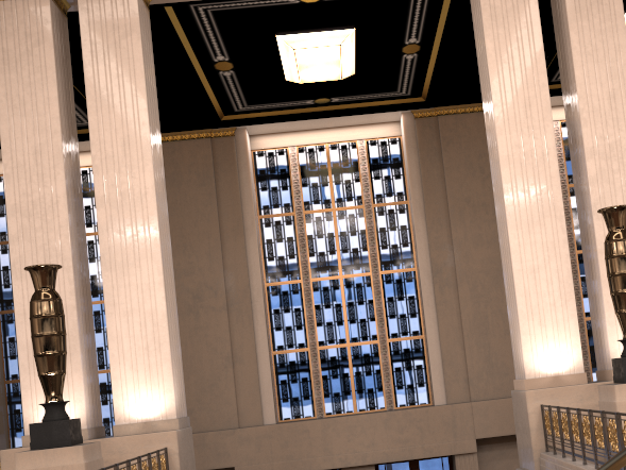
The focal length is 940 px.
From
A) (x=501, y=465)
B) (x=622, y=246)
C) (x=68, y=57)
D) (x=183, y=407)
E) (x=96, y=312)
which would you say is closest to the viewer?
(x=622, y=246)

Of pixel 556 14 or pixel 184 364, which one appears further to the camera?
pixel 184 364

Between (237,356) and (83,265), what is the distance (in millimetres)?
6435

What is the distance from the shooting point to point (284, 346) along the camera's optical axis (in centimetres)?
1819

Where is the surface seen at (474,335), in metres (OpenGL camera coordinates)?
(3.04, -1.89, -17.40)

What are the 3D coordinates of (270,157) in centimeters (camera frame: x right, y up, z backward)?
(-82, 150, -1880)

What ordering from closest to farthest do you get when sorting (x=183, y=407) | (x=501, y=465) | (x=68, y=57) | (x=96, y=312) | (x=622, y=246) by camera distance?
(x=622, y=246) < (x=183, y=407) < (x=68, y=57) < (x=501, y=465) < (x=96, y=312)

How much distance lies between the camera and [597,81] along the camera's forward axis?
11.2 meters

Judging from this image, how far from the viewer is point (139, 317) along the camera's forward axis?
1099 cm

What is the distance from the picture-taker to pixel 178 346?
37.5ft

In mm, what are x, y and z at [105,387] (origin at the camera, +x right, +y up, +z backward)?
(-3962, -2940, -18219)

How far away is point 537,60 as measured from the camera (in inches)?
444

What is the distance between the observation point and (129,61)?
37.7ft

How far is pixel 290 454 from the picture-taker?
1689 centimetres

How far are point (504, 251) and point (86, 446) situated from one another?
5.33 m

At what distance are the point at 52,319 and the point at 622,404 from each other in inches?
227

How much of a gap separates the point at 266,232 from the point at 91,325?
23.9ft

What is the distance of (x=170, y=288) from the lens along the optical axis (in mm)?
11403

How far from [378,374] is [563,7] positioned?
871cm

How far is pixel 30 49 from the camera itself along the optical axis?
11.5m

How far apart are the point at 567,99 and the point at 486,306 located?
6549 mm

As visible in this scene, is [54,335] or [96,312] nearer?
[54,335]
